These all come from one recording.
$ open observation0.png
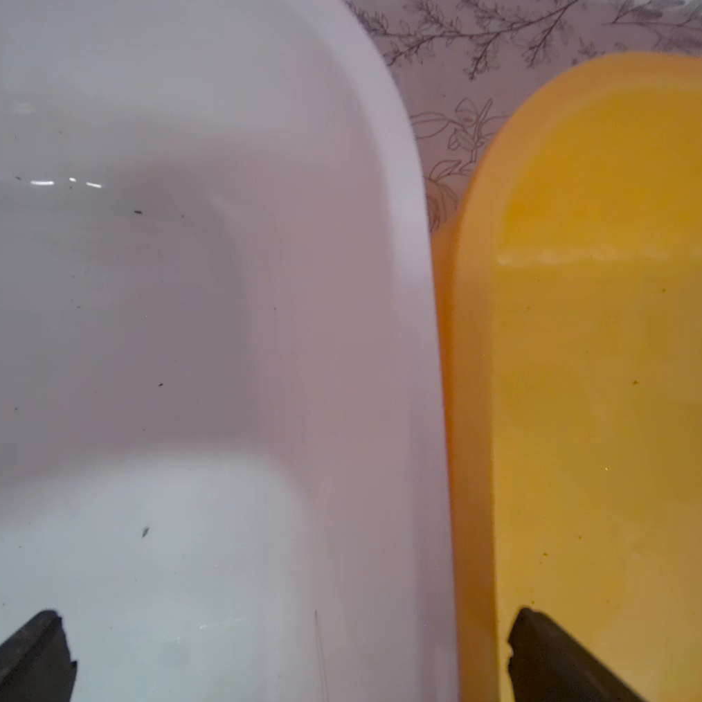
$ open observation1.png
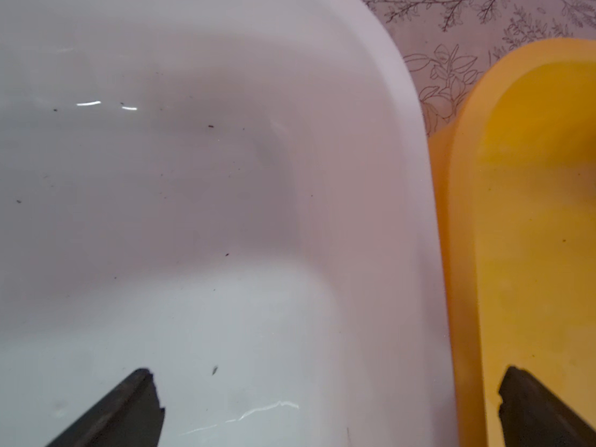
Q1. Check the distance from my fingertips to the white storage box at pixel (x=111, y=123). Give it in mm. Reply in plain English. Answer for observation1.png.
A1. Estimated at 119 mm.

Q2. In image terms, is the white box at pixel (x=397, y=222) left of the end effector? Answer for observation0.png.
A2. No.

